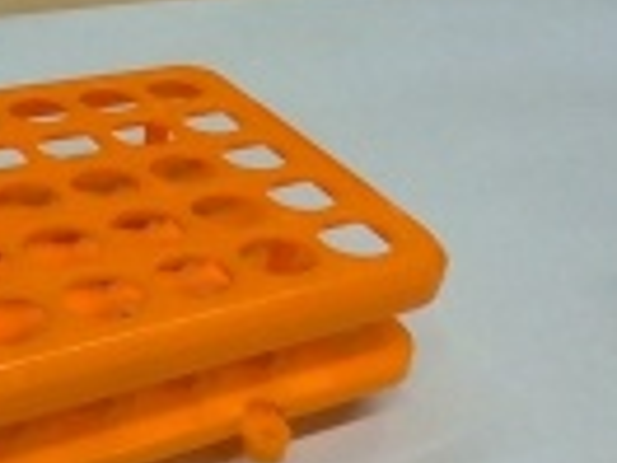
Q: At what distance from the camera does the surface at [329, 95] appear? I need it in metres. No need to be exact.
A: 0.44 metres
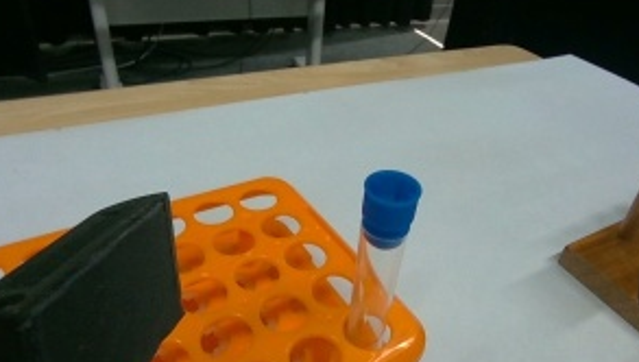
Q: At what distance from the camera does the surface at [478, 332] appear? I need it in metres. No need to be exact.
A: 0.23 metres
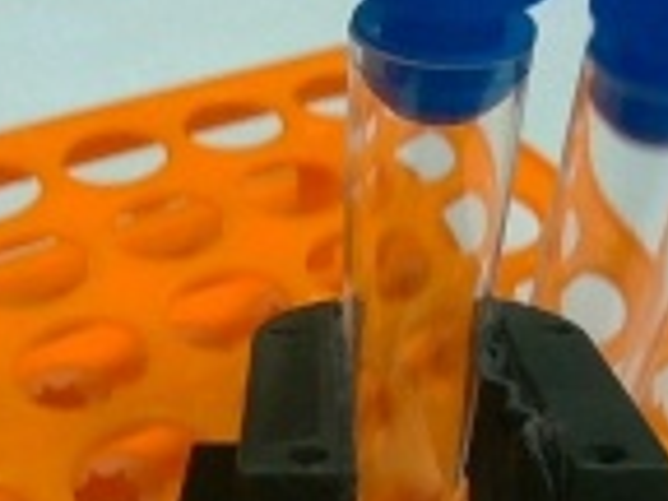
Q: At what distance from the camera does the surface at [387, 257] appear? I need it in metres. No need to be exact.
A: 0.08 metres
